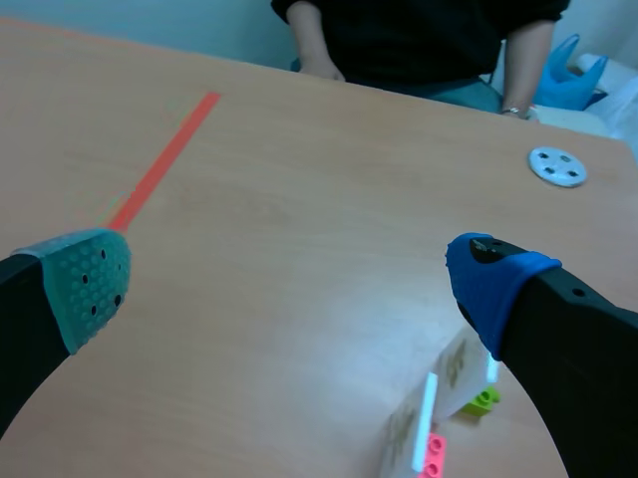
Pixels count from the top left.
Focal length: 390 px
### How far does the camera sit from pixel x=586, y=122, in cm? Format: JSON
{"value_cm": 136}

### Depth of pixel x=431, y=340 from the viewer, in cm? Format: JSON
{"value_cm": 35}

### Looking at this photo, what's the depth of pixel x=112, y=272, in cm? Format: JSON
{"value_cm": 10}

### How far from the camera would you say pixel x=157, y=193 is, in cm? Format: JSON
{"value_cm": 43}

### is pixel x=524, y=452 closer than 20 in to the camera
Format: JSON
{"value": true}

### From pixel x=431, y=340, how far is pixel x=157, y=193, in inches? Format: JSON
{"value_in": 13}

